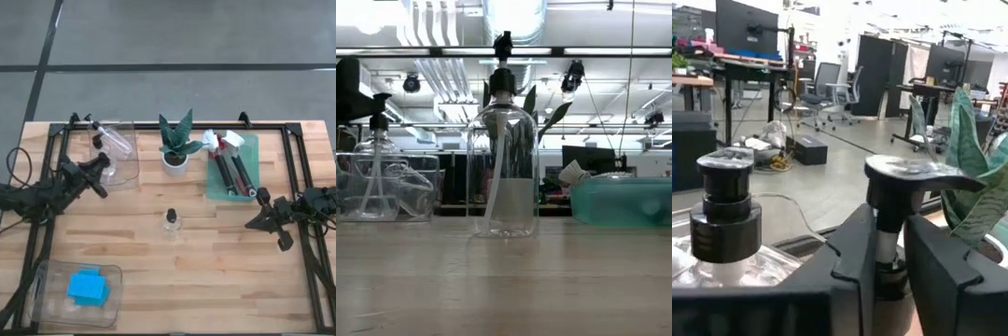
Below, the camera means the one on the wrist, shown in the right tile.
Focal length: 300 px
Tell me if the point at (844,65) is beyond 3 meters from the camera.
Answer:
Yes
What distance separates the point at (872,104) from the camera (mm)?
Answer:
5220 millimeters from the camera.
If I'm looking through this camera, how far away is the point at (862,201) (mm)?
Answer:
Depth: 2621 millimeters.
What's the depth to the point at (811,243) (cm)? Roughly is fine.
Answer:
The camera is 43 centimeters from the point at (811,243).
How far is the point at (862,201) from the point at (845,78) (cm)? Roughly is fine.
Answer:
I'd say 304 centimeters.
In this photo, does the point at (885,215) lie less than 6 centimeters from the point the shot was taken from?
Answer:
No
